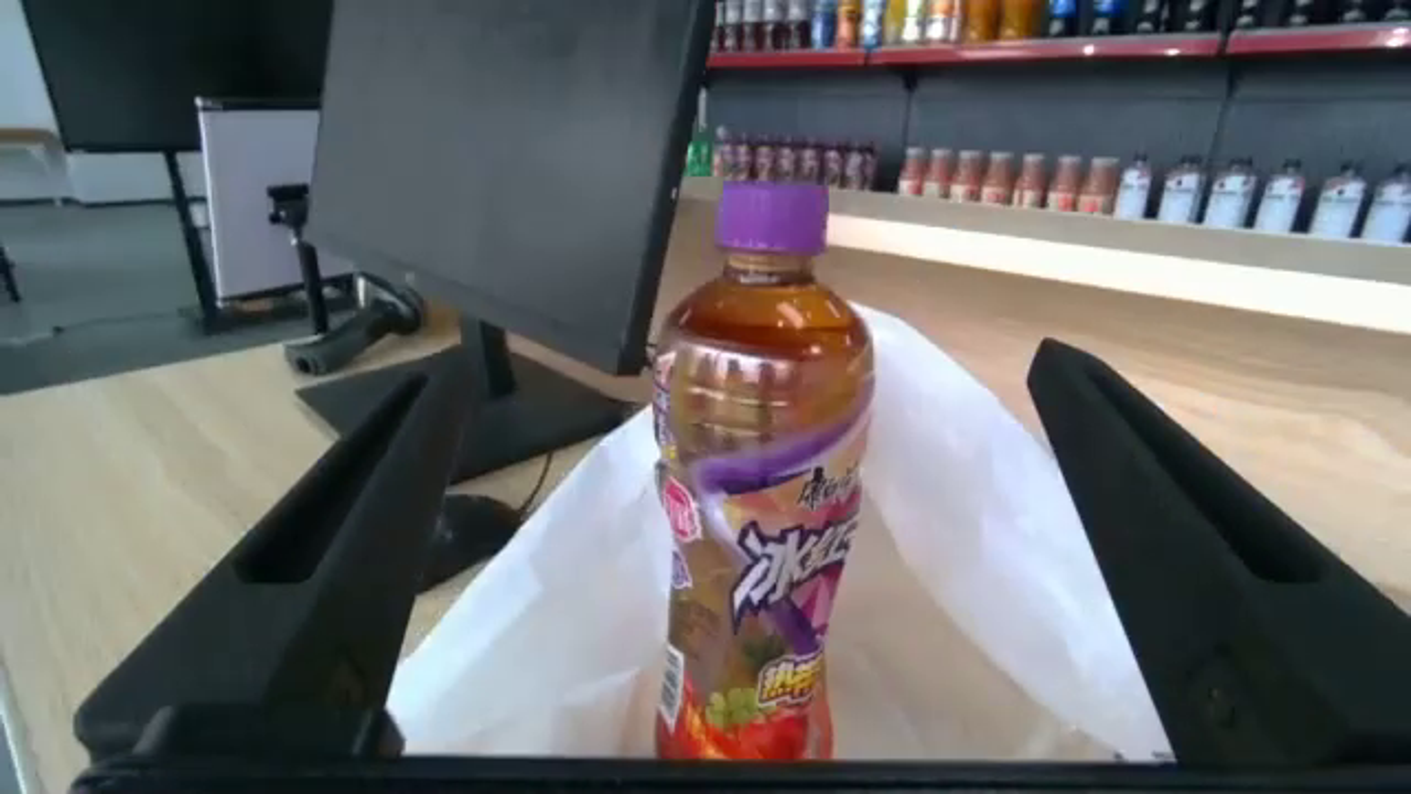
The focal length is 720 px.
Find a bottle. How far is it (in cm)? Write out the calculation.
Position in the image: (759, 508)
Edge pixels: (658, 491), (860, 491)
Span in the image = 860 − 658 = 202 px
True span ≈ 5.9 cm
Distance from the camera = focal length × true span / span in the image = 720 × 5.9 / 202 = 21.0 cm
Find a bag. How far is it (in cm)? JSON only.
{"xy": [971, 552], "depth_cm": 27.0}
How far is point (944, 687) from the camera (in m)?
0.285
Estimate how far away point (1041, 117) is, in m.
1.848
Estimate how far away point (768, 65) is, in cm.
207.8
